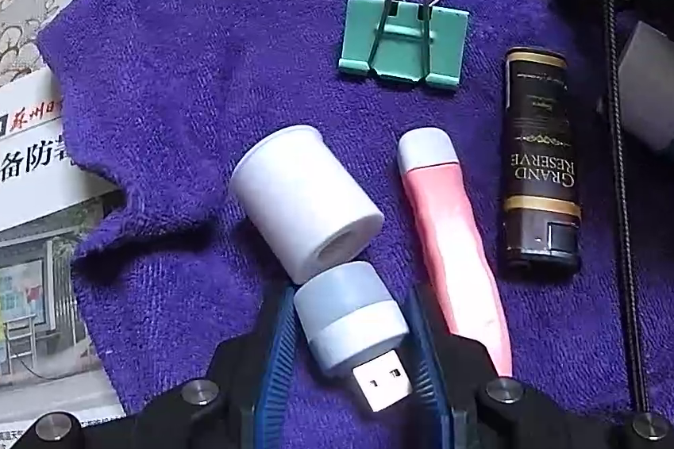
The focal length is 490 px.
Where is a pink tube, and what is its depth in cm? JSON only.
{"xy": [464, 285], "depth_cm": 11.8}
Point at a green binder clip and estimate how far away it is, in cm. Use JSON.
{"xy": [398, 38], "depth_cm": 15.8}
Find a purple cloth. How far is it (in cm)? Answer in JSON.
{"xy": [204, 41], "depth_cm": 16.3}
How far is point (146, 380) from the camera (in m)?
0.092
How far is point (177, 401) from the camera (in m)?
0.075
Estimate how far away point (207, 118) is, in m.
0.146
